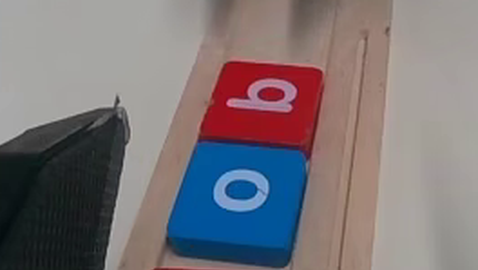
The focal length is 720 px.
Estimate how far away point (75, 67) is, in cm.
23.1
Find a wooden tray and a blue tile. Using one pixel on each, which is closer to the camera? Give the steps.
Wooden tray: pixel (332, 26), depth ≈ 23.7 cm
Blue tile: pixel (238, 198), depth ≈ 17.8 cm
Comparison: 17.8 < 23.7
Answer: blue tile
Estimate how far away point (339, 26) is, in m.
0.237
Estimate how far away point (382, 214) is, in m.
0.185
